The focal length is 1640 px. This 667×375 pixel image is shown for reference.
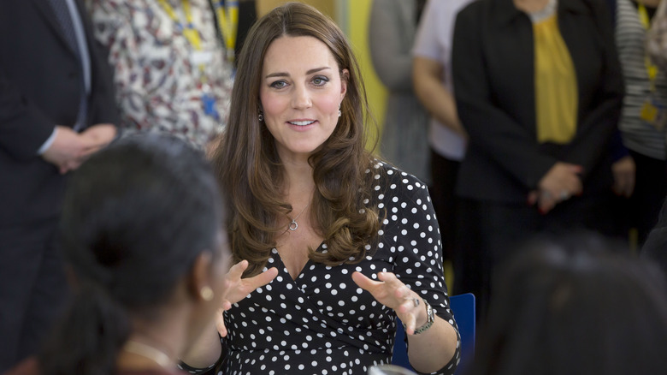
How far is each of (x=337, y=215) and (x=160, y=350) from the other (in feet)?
6.99

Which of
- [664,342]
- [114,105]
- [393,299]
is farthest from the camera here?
[114,105]

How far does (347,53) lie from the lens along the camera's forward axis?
4406mm

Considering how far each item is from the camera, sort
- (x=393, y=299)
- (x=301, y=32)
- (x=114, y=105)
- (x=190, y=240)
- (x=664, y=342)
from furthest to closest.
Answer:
(x=114, y=105), (x=301, y=32), (x=393, y=299), (x=190, y=240), (x=664, y=342)

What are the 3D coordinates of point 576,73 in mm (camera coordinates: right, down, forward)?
(954, -448, 6445)

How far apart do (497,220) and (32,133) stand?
1.97 metres

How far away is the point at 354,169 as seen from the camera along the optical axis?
435 cm

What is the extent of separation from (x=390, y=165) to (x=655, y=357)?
9.35 feet

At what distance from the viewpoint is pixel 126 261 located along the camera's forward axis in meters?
2.05

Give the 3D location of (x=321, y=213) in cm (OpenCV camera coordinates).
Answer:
(-3, 7, 429)

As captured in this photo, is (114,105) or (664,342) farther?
(114,105)

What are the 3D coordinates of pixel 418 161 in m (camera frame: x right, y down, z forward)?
(0.42, -0.13, 8.07)

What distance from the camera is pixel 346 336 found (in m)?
4.09

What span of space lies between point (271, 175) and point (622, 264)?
275 centimetres

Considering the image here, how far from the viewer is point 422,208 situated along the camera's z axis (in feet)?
14.1

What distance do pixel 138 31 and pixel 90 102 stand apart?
13.2 inches

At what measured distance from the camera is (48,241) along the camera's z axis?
6125 millimetres

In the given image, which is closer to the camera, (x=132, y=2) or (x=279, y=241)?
(x=279, y=241)

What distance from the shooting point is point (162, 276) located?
206cm

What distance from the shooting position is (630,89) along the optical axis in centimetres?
682

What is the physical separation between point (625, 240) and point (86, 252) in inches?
203

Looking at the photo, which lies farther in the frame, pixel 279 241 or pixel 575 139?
pixel 575 139

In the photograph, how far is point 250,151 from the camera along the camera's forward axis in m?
4.38
